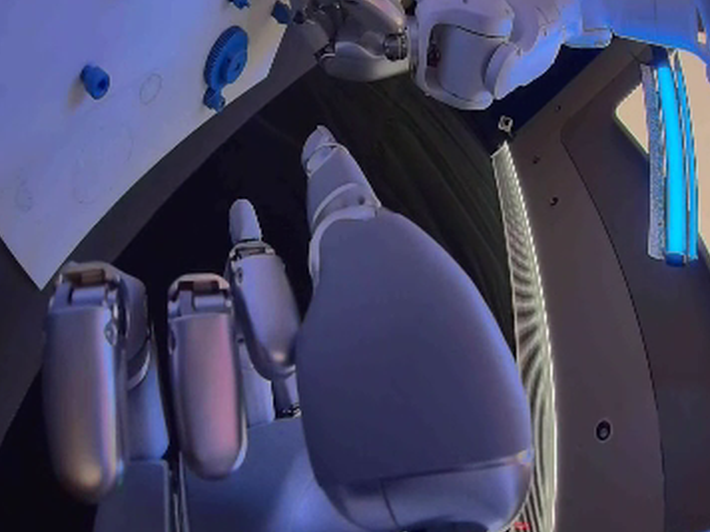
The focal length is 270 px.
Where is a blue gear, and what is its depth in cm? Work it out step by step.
Pixel: (224, 64)
Edge pixels: (205, 101), (241, 30)
Size in the image = sqrt((241 - 205)^2 + (101 - 30)^2) = 80 px
Actual size ≈ 7.3 cm
Depth = focal length * actual size / size in the image = 270 * 7.3 / 80 = 24.6 cm
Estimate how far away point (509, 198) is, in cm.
216.5
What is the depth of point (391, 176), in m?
1.093
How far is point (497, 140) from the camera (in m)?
2.683
